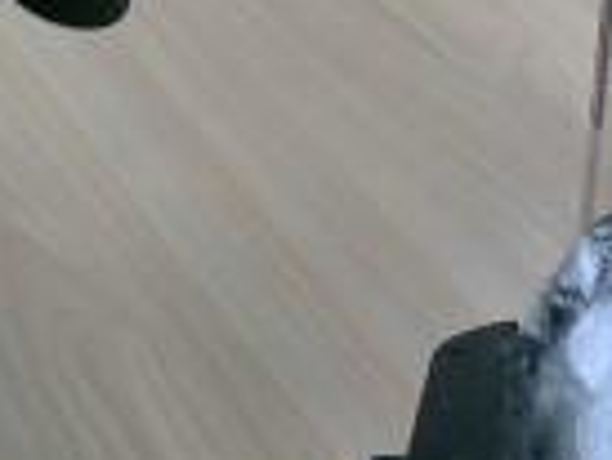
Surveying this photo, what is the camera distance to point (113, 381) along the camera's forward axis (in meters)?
0.277

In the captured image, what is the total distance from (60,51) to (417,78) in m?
0.127

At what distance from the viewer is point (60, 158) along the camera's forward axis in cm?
34.0

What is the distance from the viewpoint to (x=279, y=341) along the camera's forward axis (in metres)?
0.277

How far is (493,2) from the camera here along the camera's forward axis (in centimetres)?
37.2

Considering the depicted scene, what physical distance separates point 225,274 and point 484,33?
137 millimetres

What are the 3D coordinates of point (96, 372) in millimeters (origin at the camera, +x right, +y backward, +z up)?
(-55, -280, -39)

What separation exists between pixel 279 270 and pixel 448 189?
5.9 centimetres

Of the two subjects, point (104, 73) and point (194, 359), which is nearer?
point (194, 359)

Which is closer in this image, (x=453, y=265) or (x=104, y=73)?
(x=453, y=265)

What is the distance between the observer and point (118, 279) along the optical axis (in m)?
0.301

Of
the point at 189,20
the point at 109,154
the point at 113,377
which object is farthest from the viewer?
the point at 189,20

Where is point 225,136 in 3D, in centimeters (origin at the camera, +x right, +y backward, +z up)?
(-2.4, -33.8, 3.0)

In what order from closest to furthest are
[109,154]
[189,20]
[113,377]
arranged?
[113,377] → [109,154] → [189,20]

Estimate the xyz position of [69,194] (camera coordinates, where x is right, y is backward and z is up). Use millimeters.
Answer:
(-70, -328, 10)

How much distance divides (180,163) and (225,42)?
61mm

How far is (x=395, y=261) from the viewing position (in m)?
0.291

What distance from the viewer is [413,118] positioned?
0.333 meters

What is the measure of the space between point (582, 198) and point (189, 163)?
12.6 centimetres

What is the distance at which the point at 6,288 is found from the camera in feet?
1.002

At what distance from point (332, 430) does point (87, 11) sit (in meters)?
0.116

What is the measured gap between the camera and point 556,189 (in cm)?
30.2
